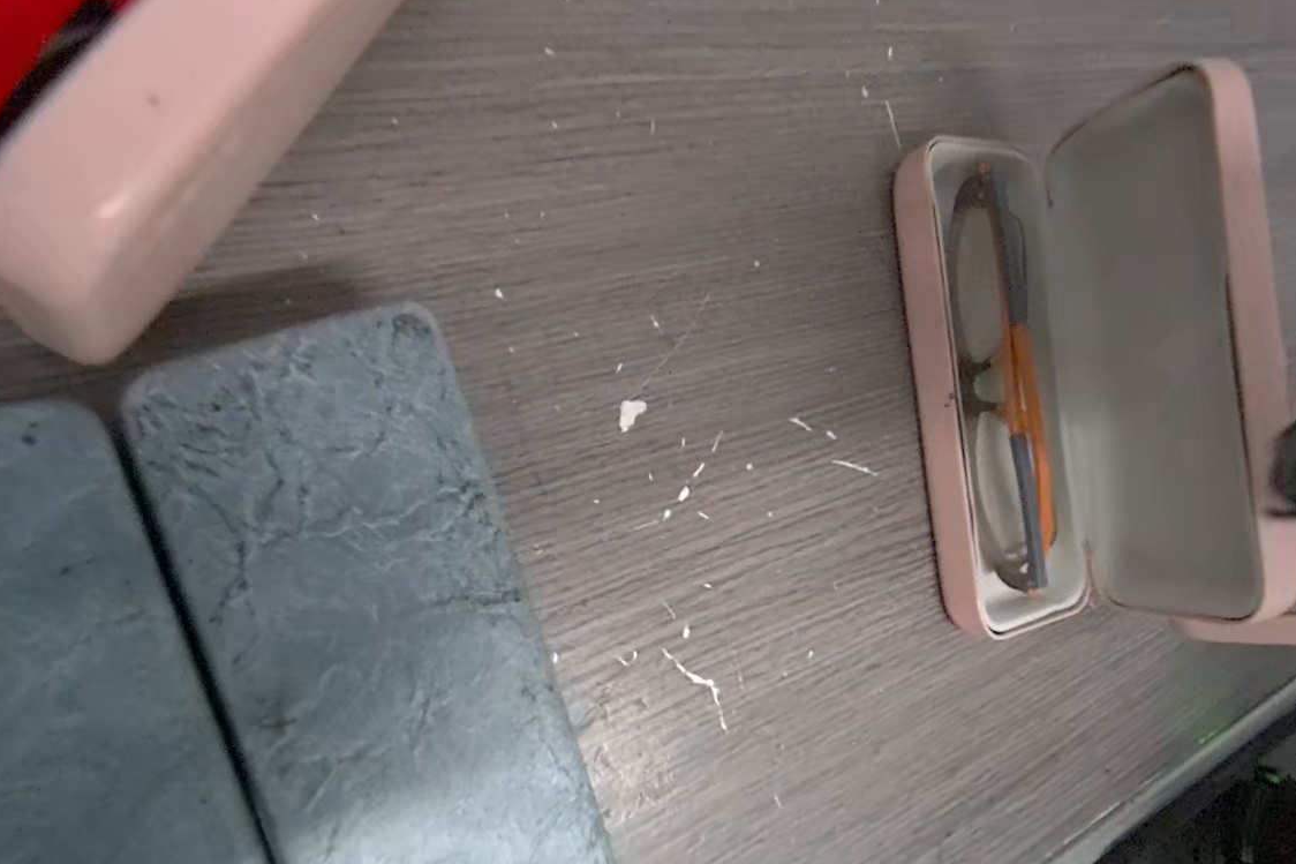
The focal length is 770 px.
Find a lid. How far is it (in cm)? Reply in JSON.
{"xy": [1155, 192], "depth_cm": 25.0}
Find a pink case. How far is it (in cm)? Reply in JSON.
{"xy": [126, 168], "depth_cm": 10.0}
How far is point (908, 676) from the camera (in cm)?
27.2
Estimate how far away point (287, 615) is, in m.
0.149
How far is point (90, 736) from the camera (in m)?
0.132
